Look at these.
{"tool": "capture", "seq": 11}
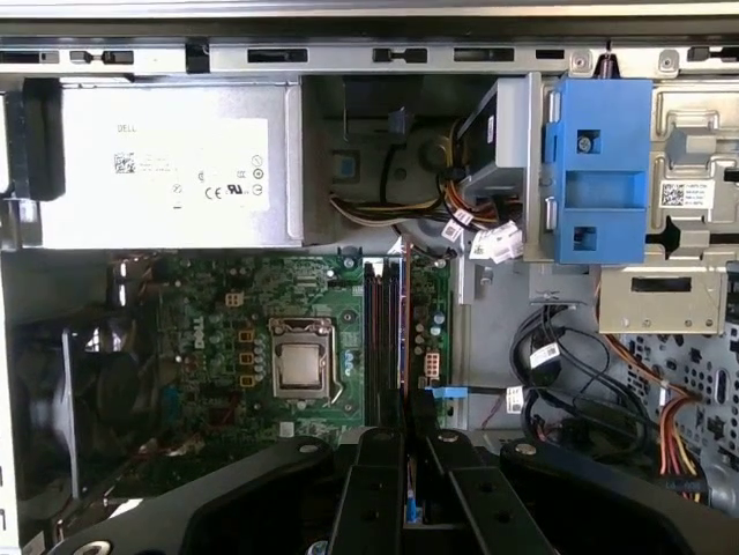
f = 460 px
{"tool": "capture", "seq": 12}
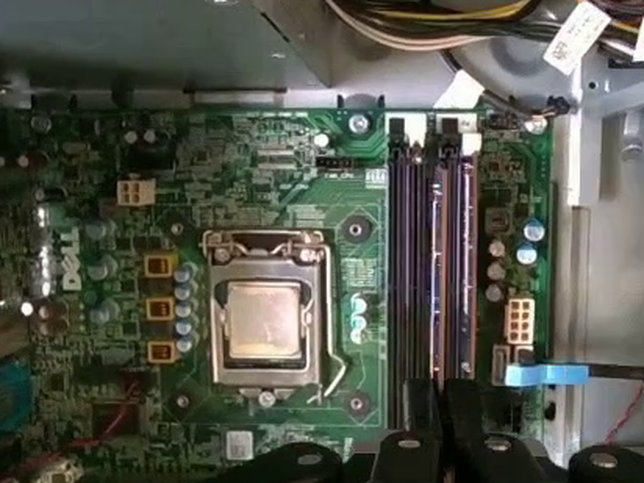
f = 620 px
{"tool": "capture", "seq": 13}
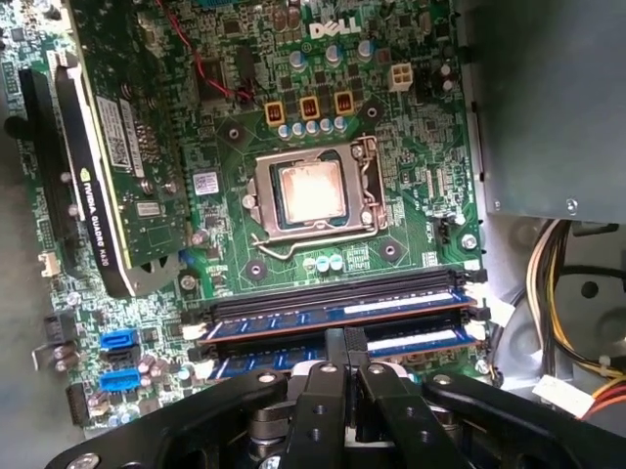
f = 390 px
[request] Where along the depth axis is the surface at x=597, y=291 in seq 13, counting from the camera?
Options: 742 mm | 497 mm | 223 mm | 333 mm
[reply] 223 mm
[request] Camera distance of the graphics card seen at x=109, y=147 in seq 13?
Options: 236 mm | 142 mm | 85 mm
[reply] 142 mm
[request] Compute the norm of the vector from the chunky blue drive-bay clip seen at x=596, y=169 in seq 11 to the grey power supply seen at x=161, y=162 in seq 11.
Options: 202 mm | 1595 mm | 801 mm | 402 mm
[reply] 202 mm
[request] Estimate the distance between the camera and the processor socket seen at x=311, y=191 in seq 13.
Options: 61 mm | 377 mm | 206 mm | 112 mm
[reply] 206 mm
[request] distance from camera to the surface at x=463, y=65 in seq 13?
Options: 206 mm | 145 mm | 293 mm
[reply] 206 mm
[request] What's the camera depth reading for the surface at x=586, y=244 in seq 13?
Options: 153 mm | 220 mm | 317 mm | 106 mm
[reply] 220 mm
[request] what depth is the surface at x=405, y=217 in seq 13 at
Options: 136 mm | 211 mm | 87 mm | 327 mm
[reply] 211 mm
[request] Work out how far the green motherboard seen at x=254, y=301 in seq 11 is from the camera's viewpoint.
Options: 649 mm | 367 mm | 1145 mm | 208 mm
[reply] 367 mm
